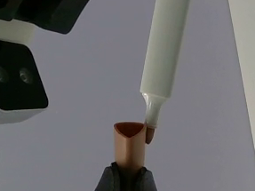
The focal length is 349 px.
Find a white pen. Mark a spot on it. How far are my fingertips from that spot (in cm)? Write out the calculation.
Where the fingertips would meet: pixel (133, 177), depth ≈ 14.9 cm
White pen: pixel (166, 28), depth ≈ 12.6 cm
Ahead = object depth - fingertip depth = 12.6 - 14.9 = -2.3 cm
Right of the fingertips ≈ 1.3 cm
Down from the fingertips ≈ -5.7 cm
Total distance = √(ahead² + right² + down²) = √((-2.3)² + 1.3² + (-5.7)²) = 6.3 cm
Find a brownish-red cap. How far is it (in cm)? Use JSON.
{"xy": [128, 139], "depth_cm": 13.3}
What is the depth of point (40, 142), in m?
0.70
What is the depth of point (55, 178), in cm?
68.9
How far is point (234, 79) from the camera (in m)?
0.74
